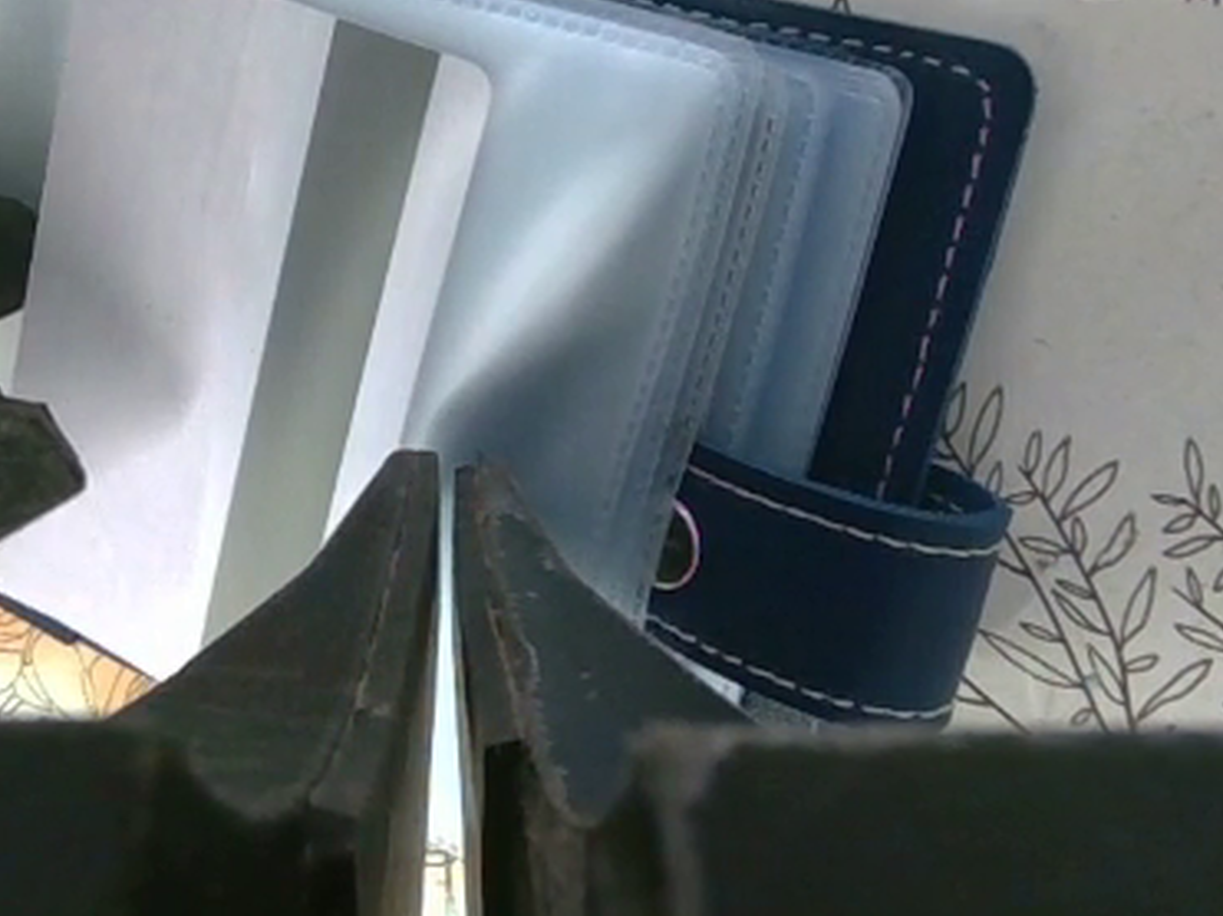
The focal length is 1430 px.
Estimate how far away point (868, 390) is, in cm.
13.5
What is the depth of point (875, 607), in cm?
12.9
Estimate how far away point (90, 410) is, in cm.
17.2
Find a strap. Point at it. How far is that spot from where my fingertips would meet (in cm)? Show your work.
Where the fingertips would meet: pixel (444, 492), depth ~ 14.9 cm
Strap: pixel (822, 588), depth ~ 13.1 cm
Ahead = object depth - fingertip depth = 13.1 - 14.9 = -1.8 cm
Right of the fingertips ~ 3.5 cm
Down from the fingertips ~ 0.7 cm
Straight-line distance = sqrt(ahead**2 + right**2 + down**2) = sqrt((-1.8)**2 + 3.5**2 + 0.7**2) = 4.0 cm
